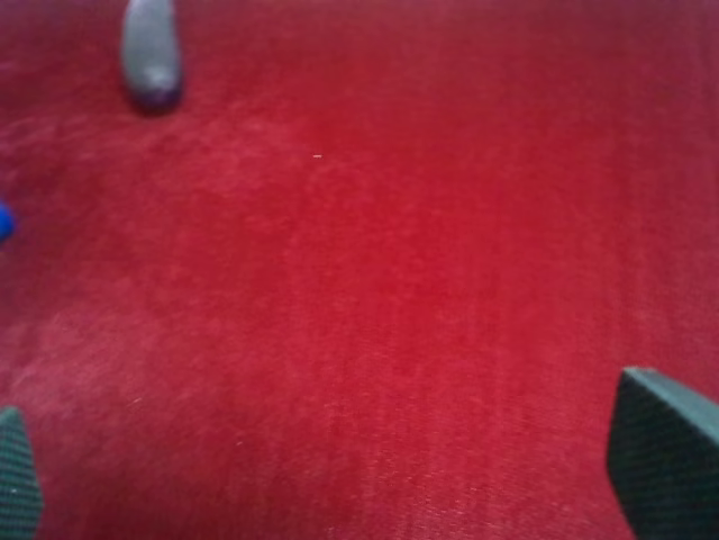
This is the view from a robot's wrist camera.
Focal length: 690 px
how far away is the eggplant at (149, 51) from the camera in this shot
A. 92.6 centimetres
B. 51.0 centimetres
B. 51.0 centimetres
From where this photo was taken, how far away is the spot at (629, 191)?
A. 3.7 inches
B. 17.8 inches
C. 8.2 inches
B. 17.8 inches
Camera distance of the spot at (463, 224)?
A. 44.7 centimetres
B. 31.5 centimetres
A. 44.7 centimetres
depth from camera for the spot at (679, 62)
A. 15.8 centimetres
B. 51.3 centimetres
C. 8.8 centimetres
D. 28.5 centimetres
B. 51.3 centimetres
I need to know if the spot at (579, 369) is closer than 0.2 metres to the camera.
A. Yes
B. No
B. No
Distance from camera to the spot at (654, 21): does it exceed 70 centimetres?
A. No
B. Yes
A. No
